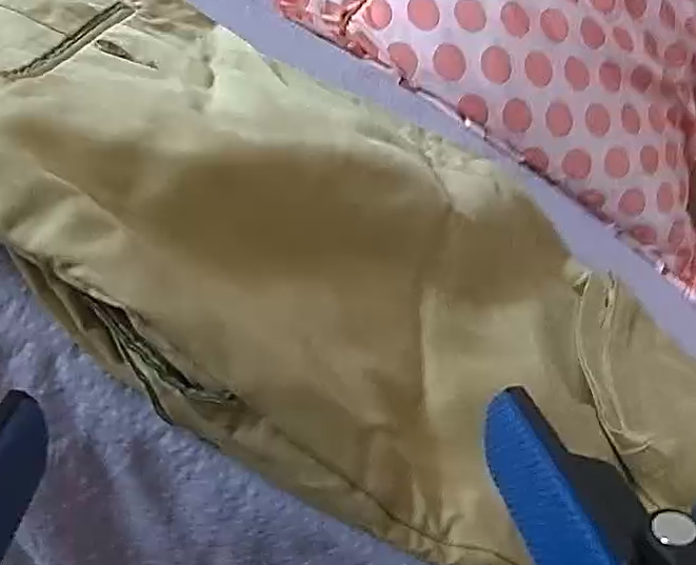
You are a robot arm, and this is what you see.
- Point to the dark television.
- I can't tell, because I don't see any dark television.
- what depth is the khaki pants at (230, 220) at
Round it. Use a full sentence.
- Relative to the camera, the khaki pants at (230, 220) sits at a depth of 0.17 meters.
